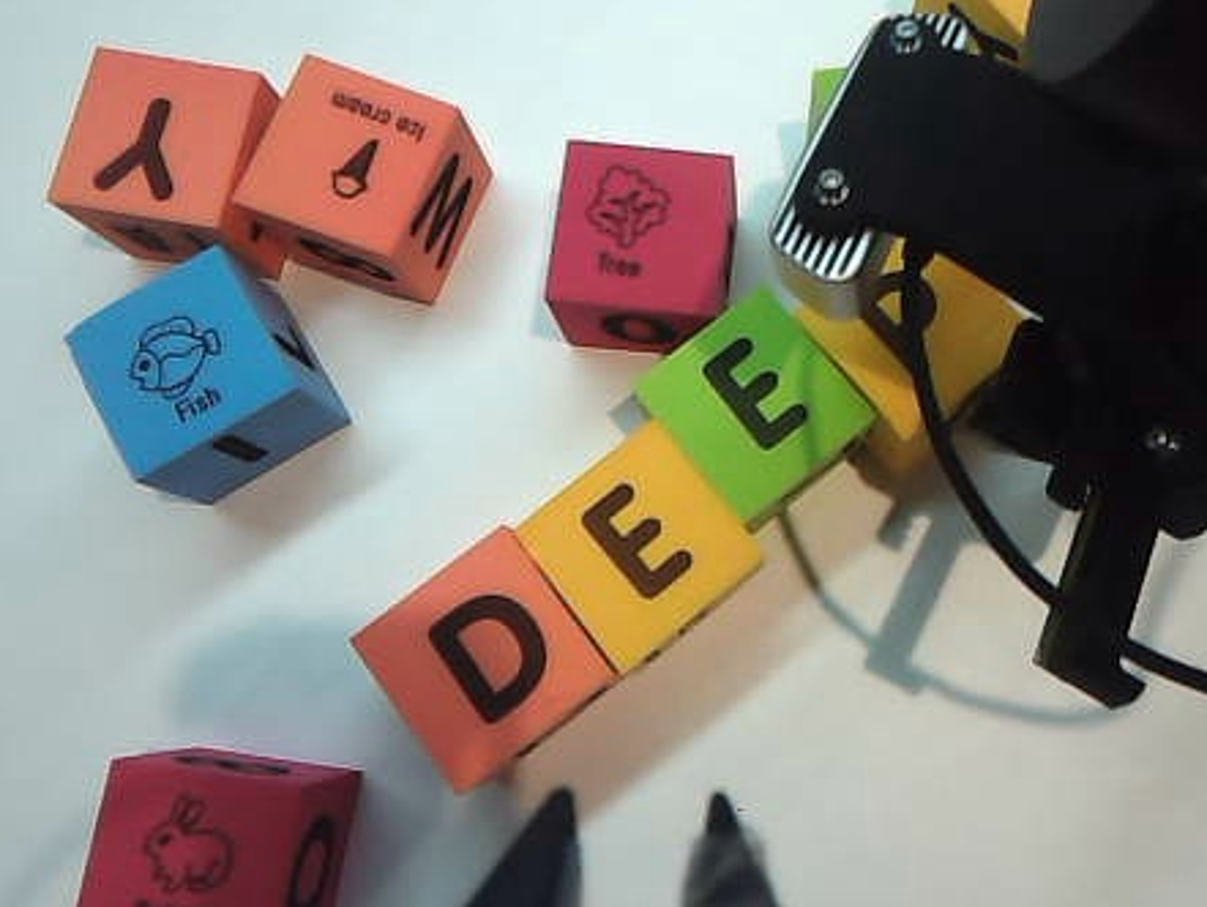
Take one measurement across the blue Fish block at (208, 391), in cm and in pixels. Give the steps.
Physical span ≈ 6.6 cm
Endpoints: (145, 285), (258, 475)
Apparent span = √((258 - 145)² + (475 - 285)²) = 221 px
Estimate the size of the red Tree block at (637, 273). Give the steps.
Physical span ≈ 6.5 cm
Endpoints: (630, 350), (651, 149)
Apparent span = √((651 - 630)² + (350 - 149)²) = 202 px
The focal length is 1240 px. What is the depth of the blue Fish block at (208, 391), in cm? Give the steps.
Distance = focal length · physical span / apparent span = 1240 · 6.6 / 221 = 37.0 cm
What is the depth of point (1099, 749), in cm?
37.4
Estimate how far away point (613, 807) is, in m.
0.37
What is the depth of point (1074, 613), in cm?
25.1
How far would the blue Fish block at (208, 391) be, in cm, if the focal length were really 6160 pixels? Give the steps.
Distance = focal length · physical span / apparent span = 6160 · 6.6 / 221 = 184.0 cm
